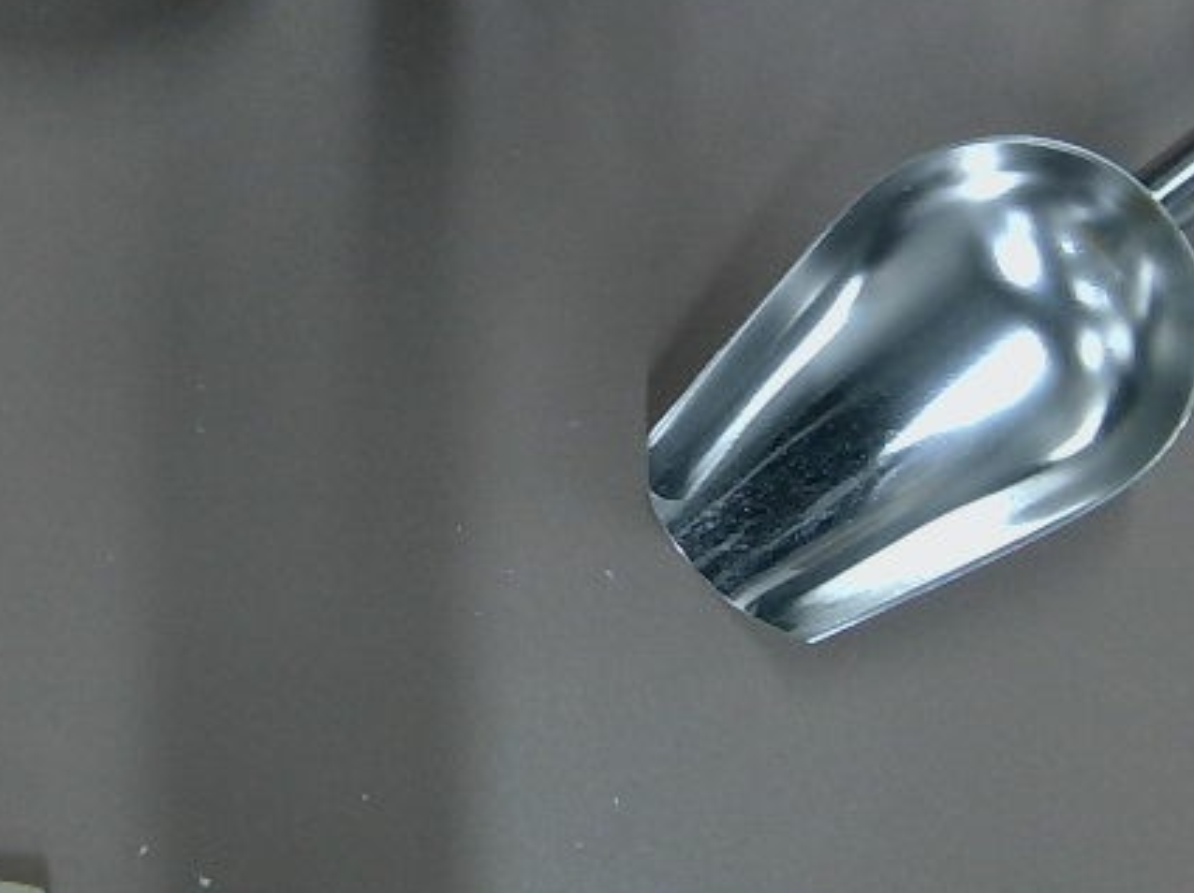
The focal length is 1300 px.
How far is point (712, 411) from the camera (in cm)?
34.2
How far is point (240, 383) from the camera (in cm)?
36.6
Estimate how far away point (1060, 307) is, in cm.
33.1
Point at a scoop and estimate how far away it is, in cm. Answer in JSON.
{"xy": [931, 386], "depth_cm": 33.4}
